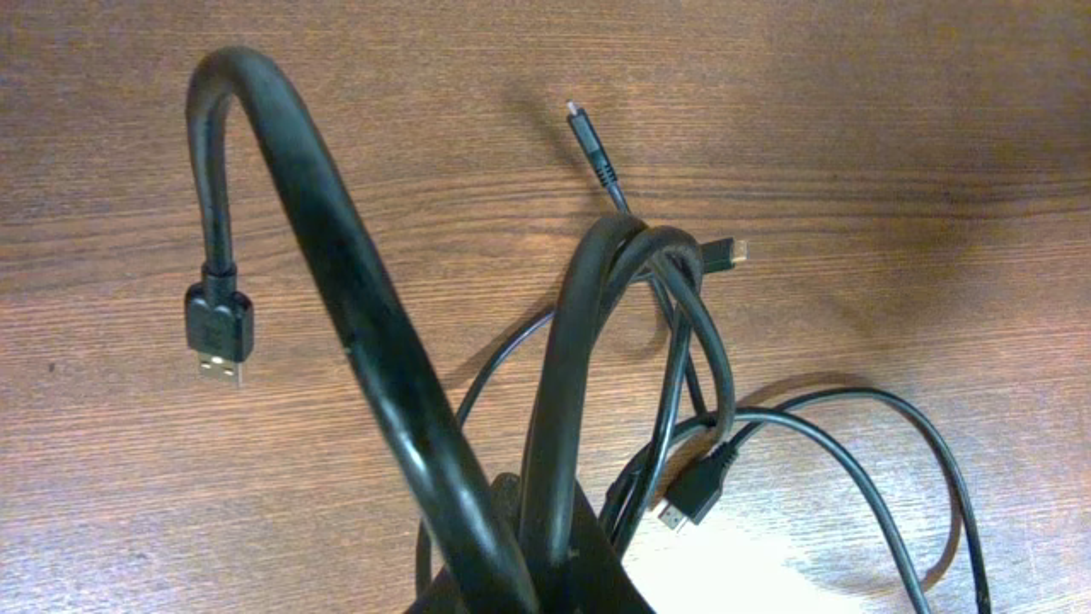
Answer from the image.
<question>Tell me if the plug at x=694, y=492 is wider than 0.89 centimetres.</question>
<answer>yes</answer>
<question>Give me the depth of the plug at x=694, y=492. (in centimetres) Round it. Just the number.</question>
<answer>28</answer>
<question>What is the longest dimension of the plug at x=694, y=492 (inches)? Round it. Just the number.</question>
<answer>2</answer>
